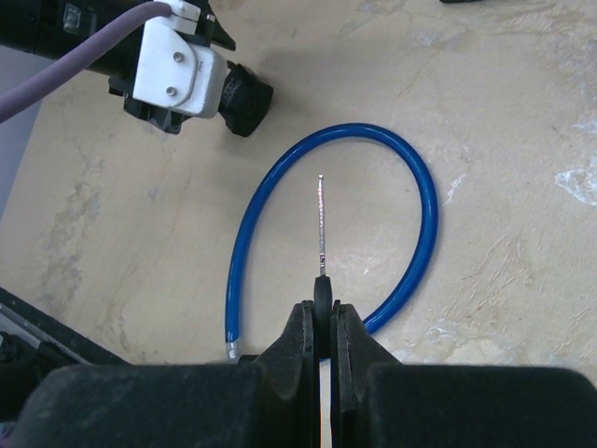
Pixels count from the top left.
Q1. Point (47, 329) vs point (437, 30), which is nearer the lens? Return JSON.
A1. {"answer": "point (437, 30)"}

Q2. is point (403, 301) behind point (247, 303) depth-wise
Return JSON.
A2. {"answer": false}

Q3. Say how much deeper point (83, 182) sits than point (478, 245). [millimeters] Return JSON.
A3. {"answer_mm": 291}

Q4. Range to point (202, 190)? [millimeters] Return JSON.
A4. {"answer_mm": 435}

Q5. What distance is there between point (202, 190) and point (83, 182)? [millimeters] Return JSON.
A5. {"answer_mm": 227}

